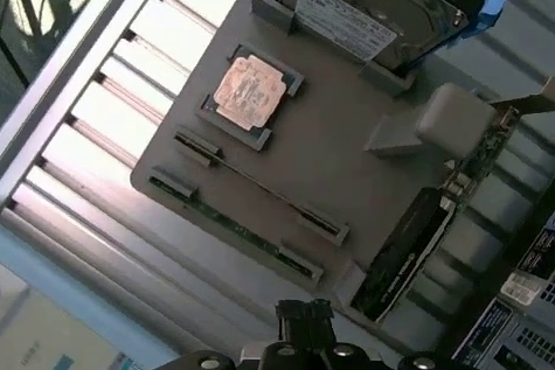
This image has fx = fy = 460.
<question>How far from the camera would you say the processor chip at (250,90) is?</question>
<answer>About 13.2 in</answer>
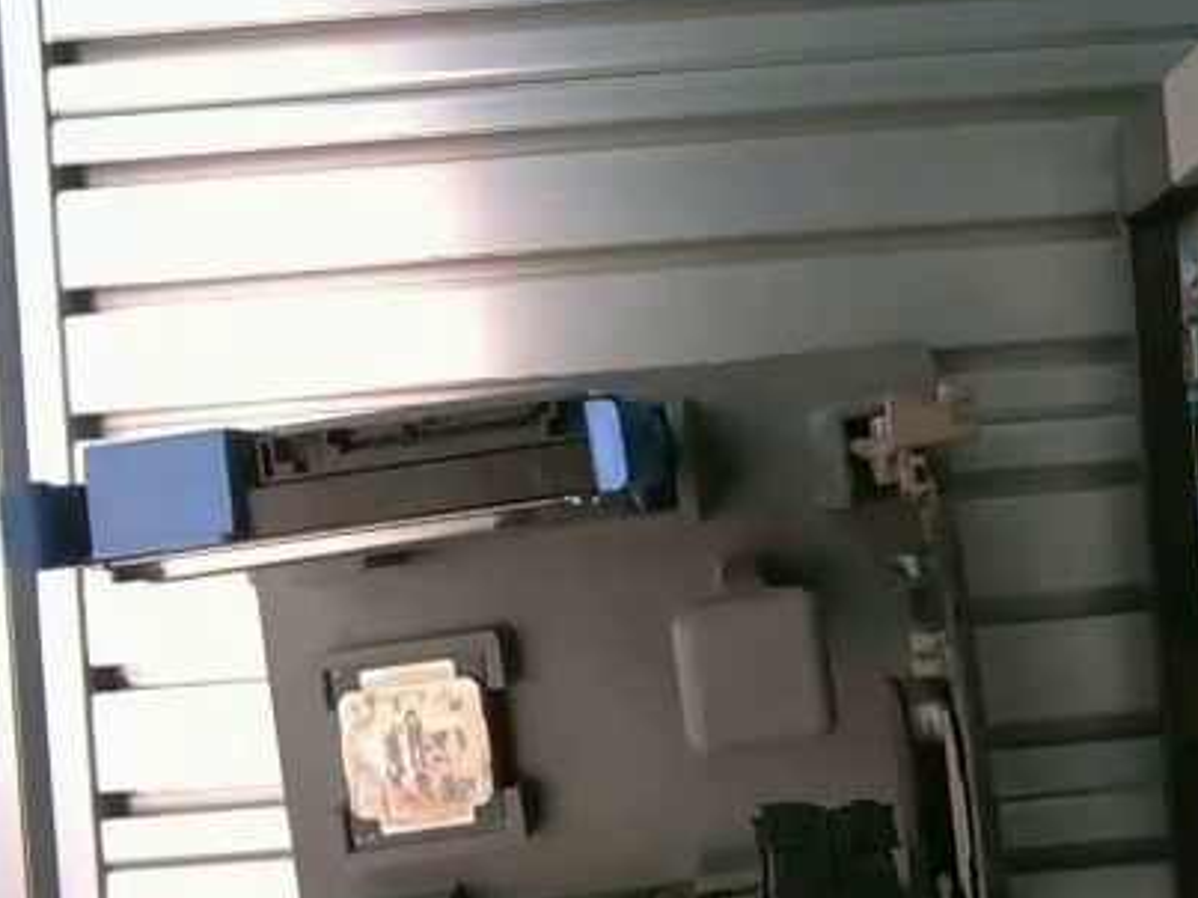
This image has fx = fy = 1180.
<question>How far from the camera would you say the square silver processor chip at (414,729) is?</question>
<answer>About 13.6 in</answer>
